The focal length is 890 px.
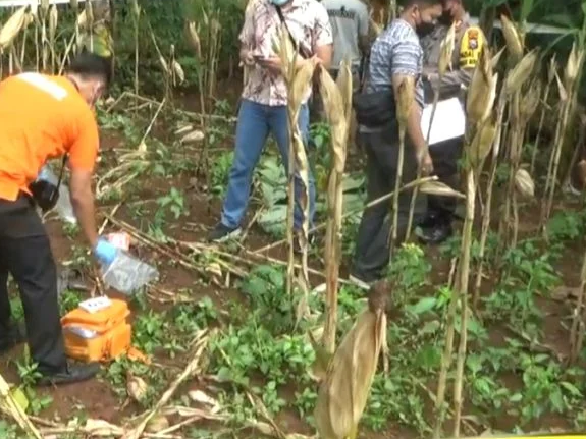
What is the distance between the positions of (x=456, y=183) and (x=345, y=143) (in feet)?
6.48

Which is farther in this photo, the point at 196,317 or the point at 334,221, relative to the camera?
the point at 196,317

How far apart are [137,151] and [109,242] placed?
2428 mm

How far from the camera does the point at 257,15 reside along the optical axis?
4559 mm

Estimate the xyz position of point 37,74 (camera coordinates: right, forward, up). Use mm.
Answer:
(-930, 3193, 528)

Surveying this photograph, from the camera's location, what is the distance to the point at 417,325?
378 cm

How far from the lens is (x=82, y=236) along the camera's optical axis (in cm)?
459

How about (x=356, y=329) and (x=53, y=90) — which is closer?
(x=356, y=329)

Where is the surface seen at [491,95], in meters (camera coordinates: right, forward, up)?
(0.55, 2.59, 0.35)

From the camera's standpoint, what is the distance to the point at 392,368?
3.46 meters

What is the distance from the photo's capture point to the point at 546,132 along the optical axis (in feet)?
22.2

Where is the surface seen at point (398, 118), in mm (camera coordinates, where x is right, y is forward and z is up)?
(435, 3776, 418)

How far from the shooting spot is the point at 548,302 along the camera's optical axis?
4286 mm

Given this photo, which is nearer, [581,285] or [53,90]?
[53,90]

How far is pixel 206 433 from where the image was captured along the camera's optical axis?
2.98 metres

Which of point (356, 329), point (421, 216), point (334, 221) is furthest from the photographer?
point (421, 216)

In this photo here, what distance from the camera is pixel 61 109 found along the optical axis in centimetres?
307

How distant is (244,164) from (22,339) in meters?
1.56

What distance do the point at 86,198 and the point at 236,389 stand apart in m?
0.90

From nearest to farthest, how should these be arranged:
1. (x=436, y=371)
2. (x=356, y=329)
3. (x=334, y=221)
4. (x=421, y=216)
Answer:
(x=356, y=329)
(x=334, y=221)
(x=436, y=371)
(x=421, y=216)

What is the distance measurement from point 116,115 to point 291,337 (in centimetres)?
365

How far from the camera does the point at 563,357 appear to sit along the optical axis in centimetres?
373

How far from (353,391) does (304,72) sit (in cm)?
225
